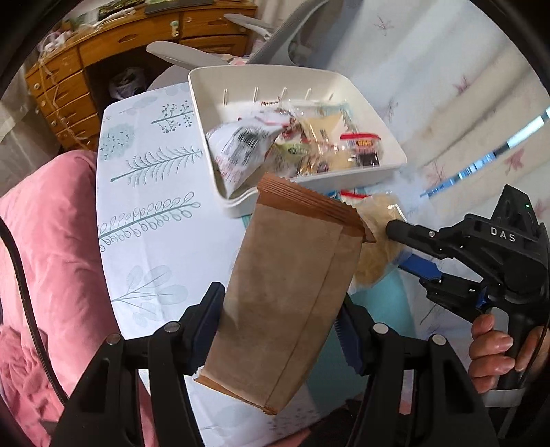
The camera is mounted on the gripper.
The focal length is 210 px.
- Need to know the nearer one: the spot at pixel (132, 219) or the spot at pixel (224, 109).
- The spot at pixel (132, 219).
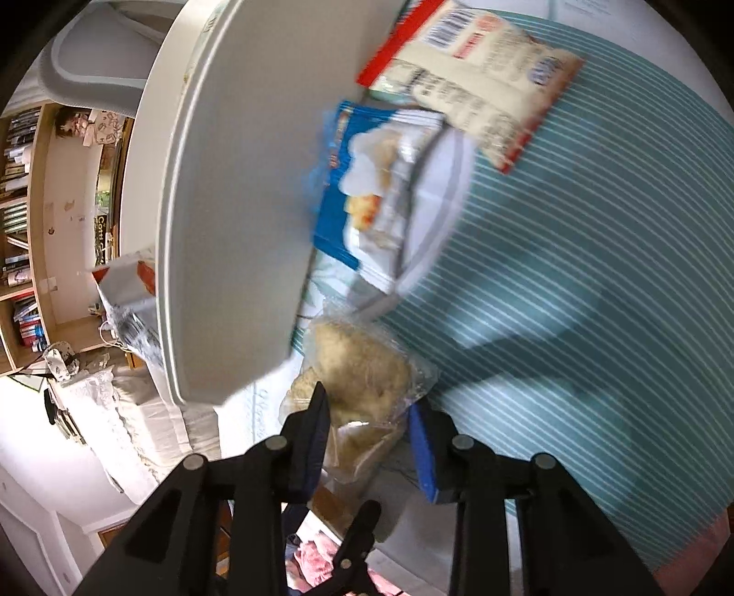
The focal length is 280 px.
- Need to know the nearer one: the spot at pixel (391, 209) or the spot at pixel (230, 348).
- The spot at pixel (391, 209).
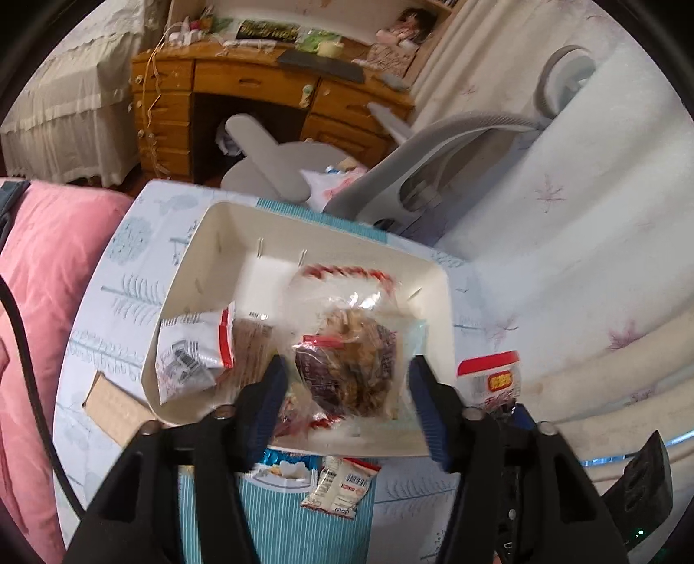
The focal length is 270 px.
- Need to know the nearer one: the spot at pixel (415, 109) or the spot at pixel (361, 145).
- The spot at pixel (415, 109).
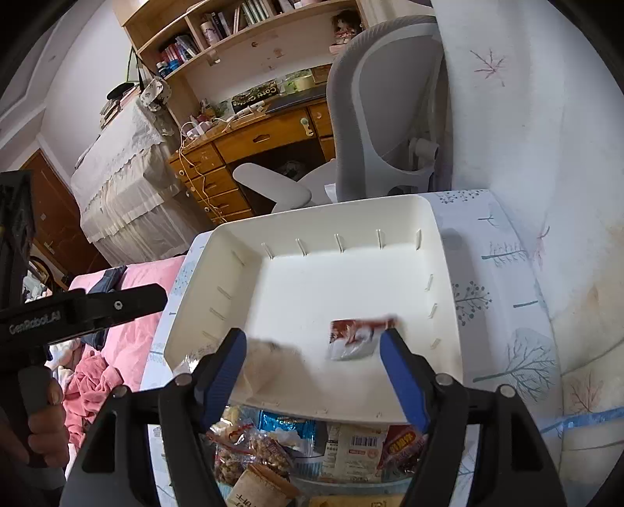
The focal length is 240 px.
- Need to know the nearer one: the spot at pixel (398, 259) or the spot at pixel (139, 394).
- The spot at pixel (139, 394).
